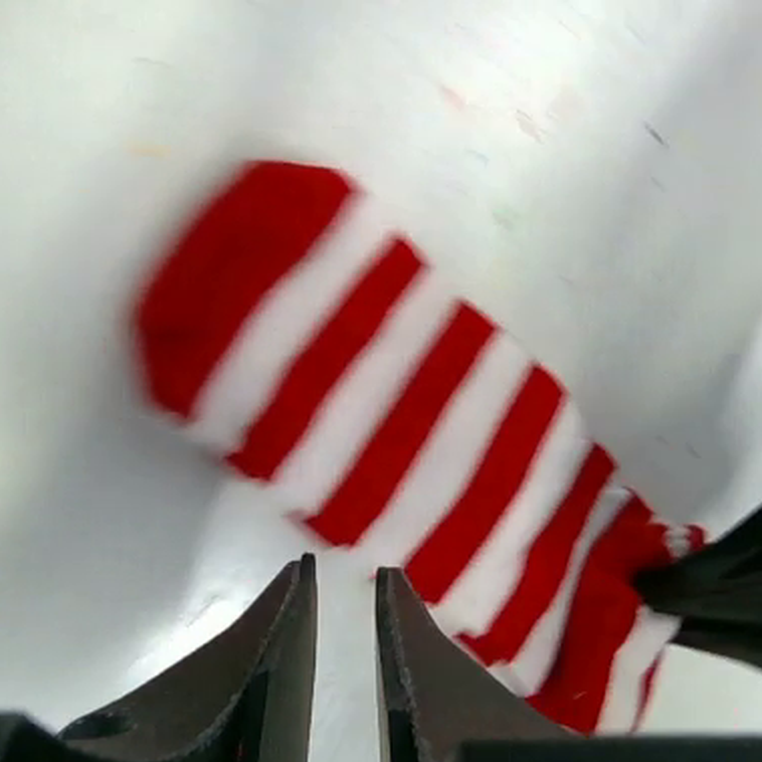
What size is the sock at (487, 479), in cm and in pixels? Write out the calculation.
True size: about 18.4 cm
Endpoints: (180, 237), (674, 627)
Size in the image = sqrt((674 - 180)^2 + (627 - 237)^2) = 629 px
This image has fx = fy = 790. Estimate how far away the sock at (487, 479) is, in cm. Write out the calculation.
Distance = focal length * true size / size in the image = 790 * 18.4 / 629 = 23.1 cm
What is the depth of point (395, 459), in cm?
23.0
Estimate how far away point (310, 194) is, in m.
0.21
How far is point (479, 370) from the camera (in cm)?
23.9
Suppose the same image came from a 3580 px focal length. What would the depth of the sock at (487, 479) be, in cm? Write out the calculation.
Distance = focal length * true size / size in the image = 3580 * 18.4 / 629 = 104.7 cm
